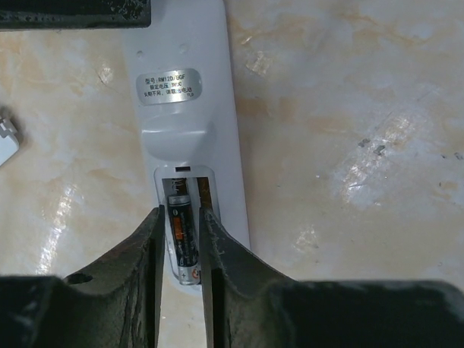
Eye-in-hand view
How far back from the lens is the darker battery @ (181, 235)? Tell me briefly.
About 0.150 m from the camera.
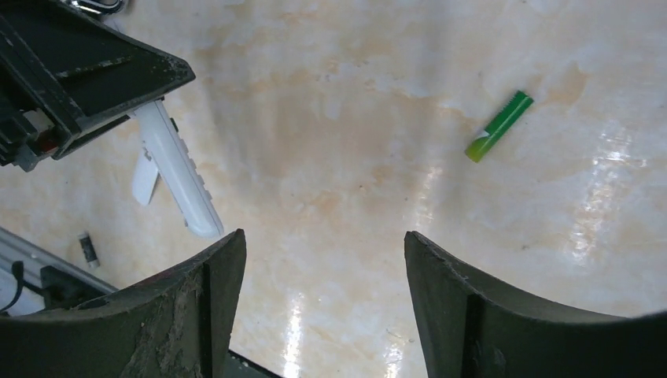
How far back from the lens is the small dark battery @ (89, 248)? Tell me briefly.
About 0.393 m from the camera.
